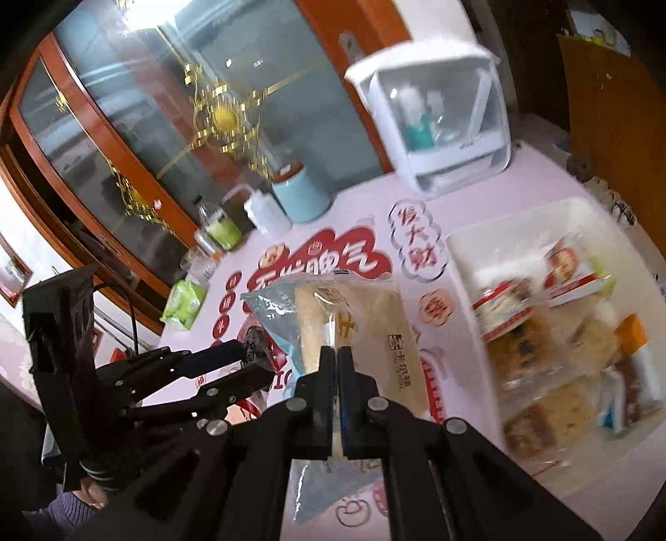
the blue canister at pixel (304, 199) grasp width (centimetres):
9.6
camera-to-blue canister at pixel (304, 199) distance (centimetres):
57.3
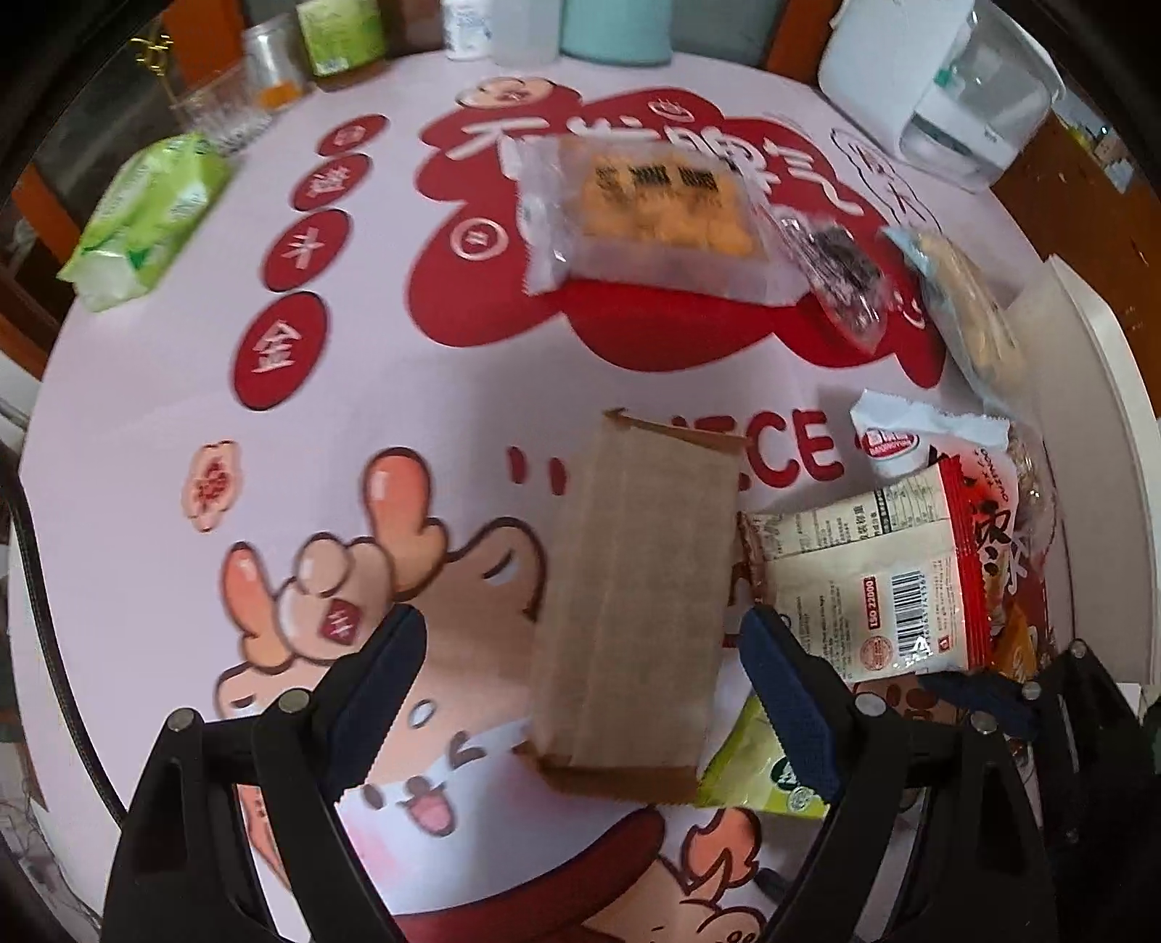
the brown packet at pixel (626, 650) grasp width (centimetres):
5.6
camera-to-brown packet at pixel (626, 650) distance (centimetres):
12.8
